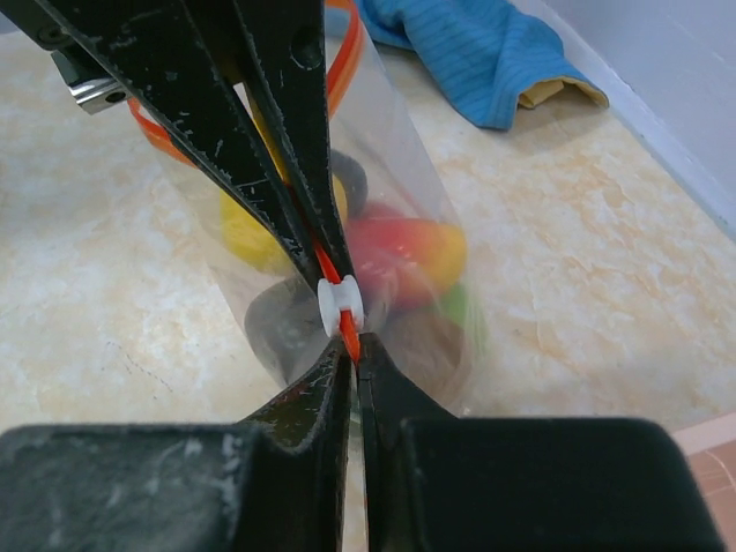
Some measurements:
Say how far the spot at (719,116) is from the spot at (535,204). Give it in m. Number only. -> 0.217
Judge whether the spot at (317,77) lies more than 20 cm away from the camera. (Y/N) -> N
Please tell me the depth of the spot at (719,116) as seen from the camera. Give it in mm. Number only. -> 465
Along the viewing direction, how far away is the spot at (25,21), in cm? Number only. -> 8.7
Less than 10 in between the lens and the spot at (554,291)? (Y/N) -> N
